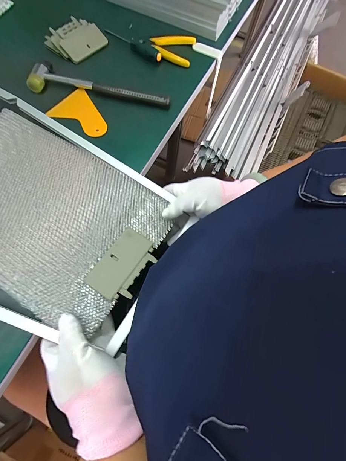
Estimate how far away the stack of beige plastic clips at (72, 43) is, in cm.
45.9
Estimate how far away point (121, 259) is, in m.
0.291
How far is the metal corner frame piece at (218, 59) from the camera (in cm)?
55.8
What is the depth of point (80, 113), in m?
0.407
